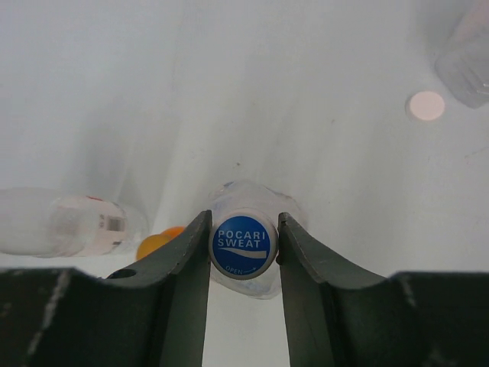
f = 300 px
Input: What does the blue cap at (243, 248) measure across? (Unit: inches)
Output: Approximately 1.1 in.
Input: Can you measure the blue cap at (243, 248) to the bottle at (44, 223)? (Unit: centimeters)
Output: Approximately 21.8 cm.
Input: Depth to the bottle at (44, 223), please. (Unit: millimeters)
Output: Approximately 255 mm.
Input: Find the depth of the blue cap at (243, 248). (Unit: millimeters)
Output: Approximately 122 mm.
